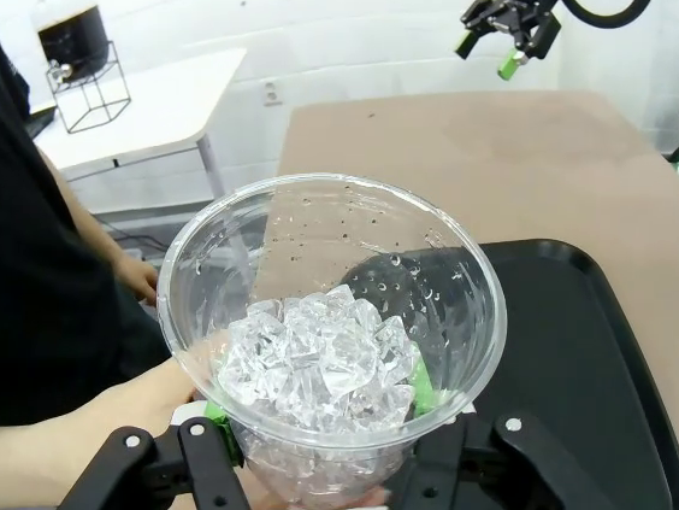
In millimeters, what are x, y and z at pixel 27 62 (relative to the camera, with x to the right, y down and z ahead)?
(-1458, -888, 1515)

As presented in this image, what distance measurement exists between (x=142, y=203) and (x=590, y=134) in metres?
2.170

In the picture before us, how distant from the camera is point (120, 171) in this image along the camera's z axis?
2046mm

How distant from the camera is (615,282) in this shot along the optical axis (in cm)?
37.6

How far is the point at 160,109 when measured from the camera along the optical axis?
0.892m

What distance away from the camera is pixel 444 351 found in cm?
13.2

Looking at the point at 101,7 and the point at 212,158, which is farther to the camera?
the point at 101,7

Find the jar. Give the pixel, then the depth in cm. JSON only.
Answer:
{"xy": [75, 31], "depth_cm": 73.2}

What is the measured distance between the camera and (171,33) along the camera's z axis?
1556 mm

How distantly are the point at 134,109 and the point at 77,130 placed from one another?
158 millimetres

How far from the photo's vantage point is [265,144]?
1928 millimetres

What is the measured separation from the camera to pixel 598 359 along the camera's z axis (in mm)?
317

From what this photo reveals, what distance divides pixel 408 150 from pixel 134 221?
2013 millimetres

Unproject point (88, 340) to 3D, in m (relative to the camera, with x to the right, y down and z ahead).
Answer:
(-0.263, 0.090, 0.400)

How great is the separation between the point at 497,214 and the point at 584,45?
5.421 ft

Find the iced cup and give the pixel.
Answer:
(335, 316)

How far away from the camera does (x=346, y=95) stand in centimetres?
177.2

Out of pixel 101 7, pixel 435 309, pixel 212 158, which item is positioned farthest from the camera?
pixel 101 7

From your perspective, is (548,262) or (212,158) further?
(212,158)
